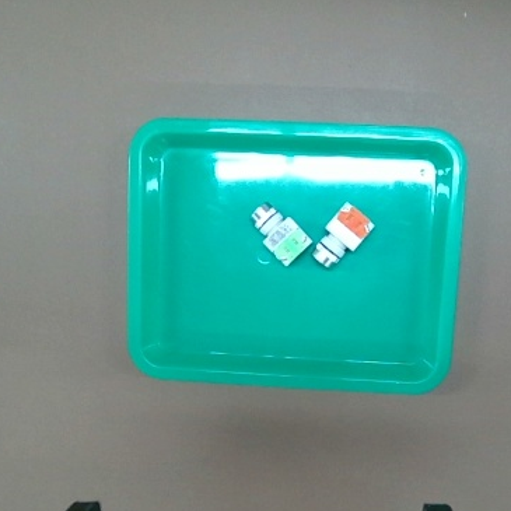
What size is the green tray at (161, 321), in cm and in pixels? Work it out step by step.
Physical size ≈ 33.1 cm
Edges: (128, 248), (458, 262)
Size in the image = √((458 − 128)² + (262 − 248)²) = 330 px
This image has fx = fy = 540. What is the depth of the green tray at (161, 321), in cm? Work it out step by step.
Distance = focal length × physical size ÷ size in the image = 540 × 33.1 ÷ 330 = 54.2 cm
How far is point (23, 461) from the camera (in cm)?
61.8
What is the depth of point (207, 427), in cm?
60.1
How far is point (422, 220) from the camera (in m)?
0.56
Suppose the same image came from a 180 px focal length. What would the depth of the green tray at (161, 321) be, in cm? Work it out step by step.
Distance = focal length × physical size ÷ size in the image = 180 × 33.1 ÷ 330 = 18.1 cm
